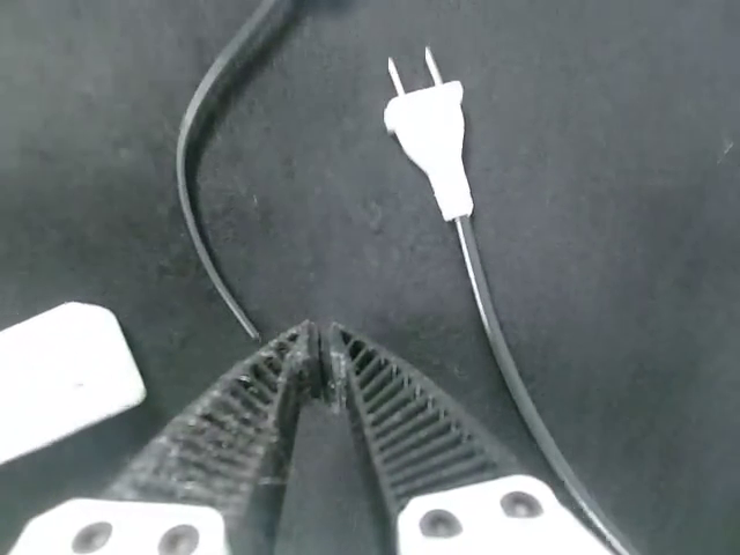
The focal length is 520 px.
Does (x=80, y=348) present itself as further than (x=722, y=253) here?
No

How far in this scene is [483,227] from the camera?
0.556 feet

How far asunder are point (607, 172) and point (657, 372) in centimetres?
6.6

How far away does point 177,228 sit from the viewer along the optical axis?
162 millimetres

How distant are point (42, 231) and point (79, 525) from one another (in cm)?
11.5

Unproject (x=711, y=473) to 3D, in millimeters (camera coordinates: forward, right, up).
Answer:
(162, 108, -63)

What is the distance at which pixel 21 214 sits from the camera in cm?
15.9

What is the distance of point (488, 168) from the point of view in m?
0.173

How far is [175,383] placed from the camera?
15.5 cm

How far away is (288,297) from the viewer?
0.161m

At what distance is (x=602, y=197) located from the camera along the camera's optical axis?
0.174 meters

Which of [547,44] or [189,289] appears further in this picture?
[547,44]

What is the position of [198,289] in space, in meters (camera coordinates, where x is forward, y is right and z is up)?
(0.159, -0.050, -0.006)

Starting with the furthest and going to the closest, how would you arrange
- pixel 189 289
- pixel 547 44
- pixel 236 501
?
1. pixel 547 44
2. pixel 189 289
3. pixel 236 501

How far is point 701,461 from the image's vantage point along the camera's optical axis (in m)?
0.162

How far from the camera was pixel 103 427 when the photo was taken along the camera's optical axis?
151 mm

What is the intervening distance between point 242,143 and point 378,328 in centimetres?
7.3

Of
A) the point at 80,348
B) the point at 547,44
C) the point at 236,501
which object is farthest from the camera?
the point at 547,44

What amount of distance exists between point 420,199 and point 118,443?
0.116m

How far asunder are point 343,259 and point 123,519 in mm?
104

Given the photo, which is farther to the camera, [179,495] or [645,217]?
[645,217]

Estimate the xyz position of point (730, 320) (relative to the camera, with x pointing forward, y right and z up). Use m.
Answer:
(0.170, 0.119, -0.016)

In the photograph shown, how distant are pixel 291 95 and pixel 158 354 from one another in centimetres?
9.1
